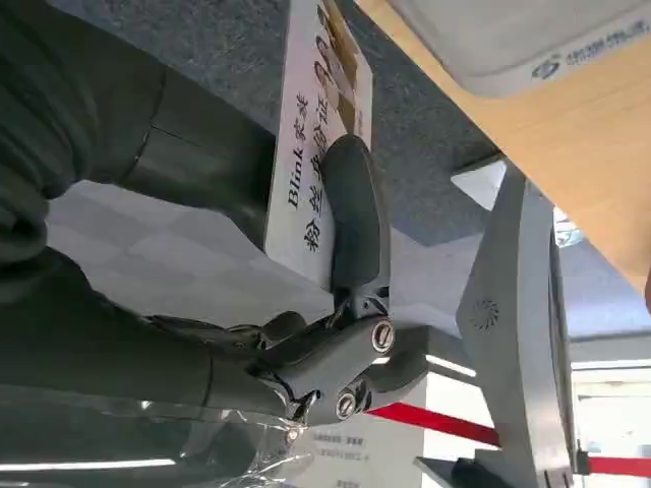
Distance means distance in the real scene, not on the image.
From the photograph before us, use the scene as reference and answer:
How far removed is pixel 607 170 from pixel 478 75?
0.138 meters

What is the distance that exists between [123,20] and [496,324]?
124.2cm

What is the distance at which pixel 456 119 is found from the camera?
1219mm

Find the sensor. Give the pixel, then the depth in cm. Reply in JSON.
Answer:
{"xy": [532, 42], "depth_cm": 14.2}

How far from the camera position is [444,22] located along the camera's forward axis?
0.458ft

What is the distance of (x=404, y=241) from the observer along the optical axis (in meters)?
2.007

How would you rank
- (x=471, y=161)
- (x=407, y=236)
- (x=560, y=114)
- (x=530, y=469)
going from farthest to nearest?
(x=407, y=236), (x=471, y=161), (x=530, y=469), (x=560, y=114)

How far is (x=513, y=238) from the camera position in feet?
4.171

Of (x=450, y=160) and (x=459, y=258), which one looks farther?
(x=459, y=258)

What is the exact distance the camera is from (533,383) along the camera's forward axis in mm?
1117

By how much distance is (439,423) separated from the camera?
979mm

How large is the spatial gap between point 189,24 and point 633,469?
170.5cm

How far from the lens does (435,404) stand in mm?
3166

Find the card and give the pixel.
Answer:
(313, 142)

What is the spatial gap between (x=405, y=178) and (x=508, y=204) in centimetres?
36.5

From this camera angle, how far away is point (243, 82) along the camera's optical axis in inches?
49.38

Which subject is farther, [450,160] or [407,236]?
[407,236]

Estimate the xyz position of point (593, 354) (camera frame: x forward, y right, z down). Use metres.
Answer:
(3.138, 2.005, 0.827)

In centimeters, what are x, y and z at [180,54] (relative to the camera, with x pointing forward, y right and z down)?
(118.4, -38.0, -50.1)
